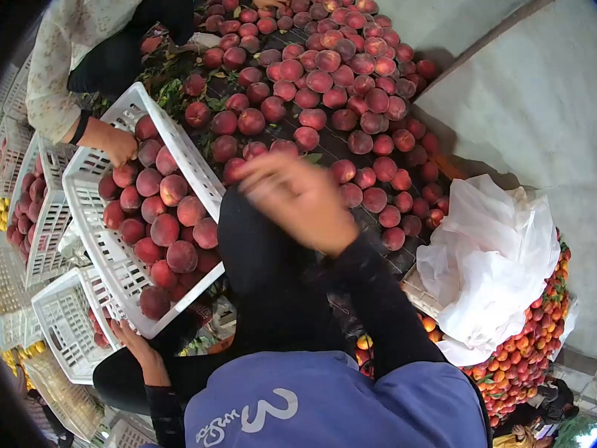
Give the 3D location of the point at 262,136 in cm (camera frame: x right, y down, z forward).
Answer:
(-11.8, -27.7, 68.9)

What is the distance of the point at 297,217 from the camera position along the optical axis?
0.226 meters

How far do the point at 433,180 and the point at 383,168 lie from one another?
216mm

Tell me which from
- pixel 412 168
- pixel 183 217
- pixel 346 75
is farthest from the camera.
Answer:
pixel 412 168

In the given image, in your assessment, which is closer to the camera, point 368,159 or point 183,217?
point 183,217

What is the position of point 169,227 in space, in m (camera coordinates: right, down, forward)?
(-0.312, 0.008, 0.491)

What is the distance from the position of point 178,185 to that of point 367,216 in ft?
1.930

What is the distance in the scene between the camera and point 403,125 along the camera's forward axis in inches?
27.01

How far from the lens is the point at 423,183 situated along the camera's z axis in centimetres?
72.3

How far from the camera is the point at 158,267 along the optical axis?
19.25 inches

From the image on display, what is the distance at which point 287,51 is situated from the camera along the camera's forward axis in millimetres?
603

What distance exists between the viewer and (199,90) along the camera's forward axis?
26.04 inches

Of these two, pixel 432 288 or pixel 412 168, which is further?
pixel 412 168

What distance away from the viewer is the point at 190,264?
497 millimetres

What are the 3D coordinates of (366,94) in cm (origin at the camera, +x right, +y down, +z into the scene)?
(20.3, -40.5, 61.0)

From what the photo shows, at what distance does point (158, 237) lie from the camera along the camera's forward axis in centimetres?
47.4

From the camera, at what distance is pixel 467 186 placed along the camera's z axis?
0.510 m

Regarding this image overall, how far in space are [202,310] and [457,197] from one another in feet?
2.713

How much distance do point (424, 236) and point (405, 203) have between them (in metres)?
0.145

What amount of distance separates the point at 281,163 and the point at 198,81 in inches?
28.63

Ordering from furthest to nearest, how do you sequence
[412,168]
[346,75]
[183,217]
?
[412,168] → [346,75] → [183,217]

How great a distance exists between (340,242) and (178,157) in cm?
35.2
